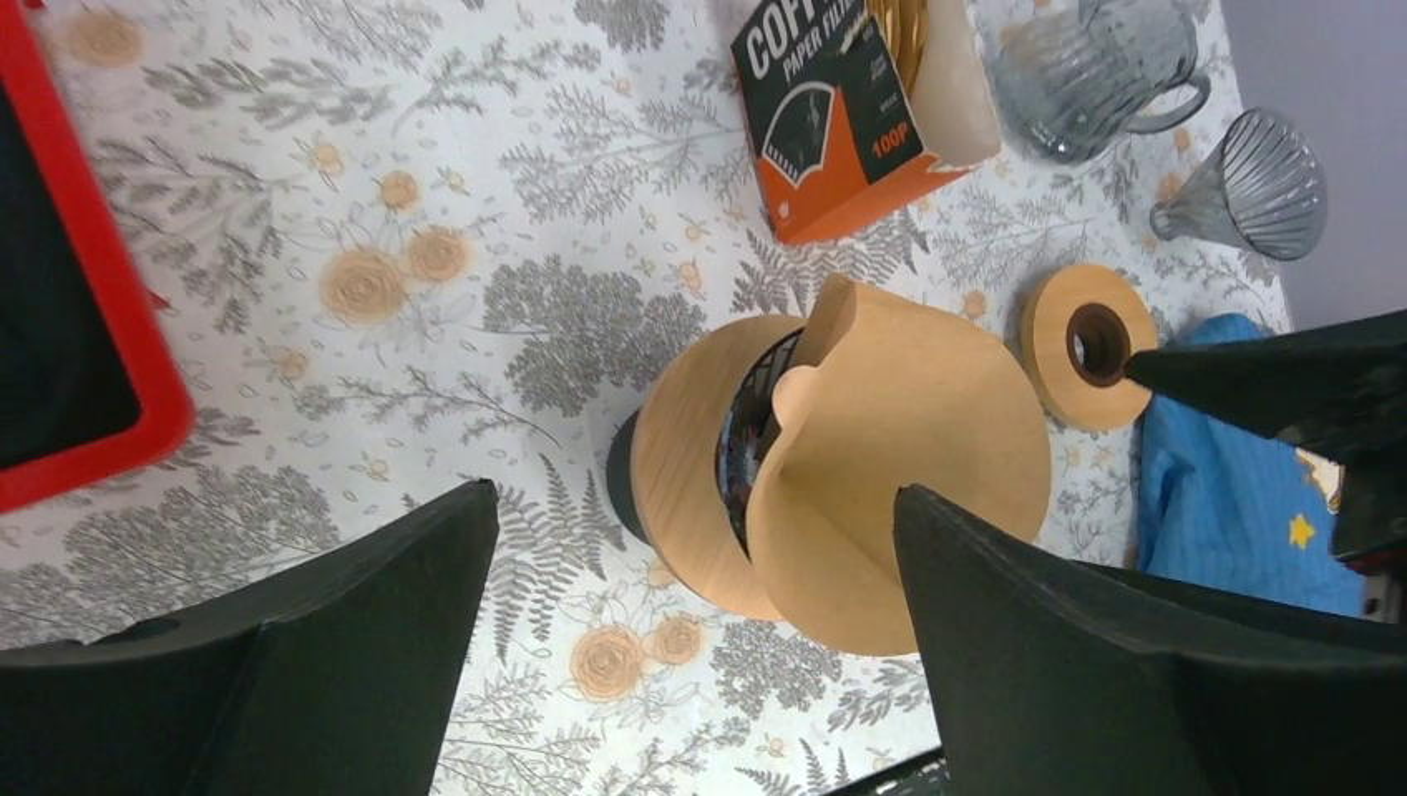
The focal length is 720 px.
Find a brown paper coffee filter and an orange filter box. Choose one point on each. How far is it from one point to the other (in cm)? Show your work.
Brown paper coffee filter: pixel (911, 410), depth ≈ 24.2 cm
Orange filter box: pixel (861, 145), depth ≈ 35.8 cm
Difference in the image plane ≈ 13.3 cm
Depth difference = 35.8 - 24.2 = 11.6 cm
Distance = √(difference in the image plane² + depth difference²) = √(13.3² + 11.6²) = 17.6 cm
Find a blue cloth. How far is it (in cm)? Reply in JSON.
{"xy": [1233, 506], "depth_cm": 50.6}
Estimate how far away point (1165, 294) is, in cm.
56.7
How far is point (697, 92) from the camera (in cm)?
44.0
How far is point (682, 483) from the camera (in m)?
0.264
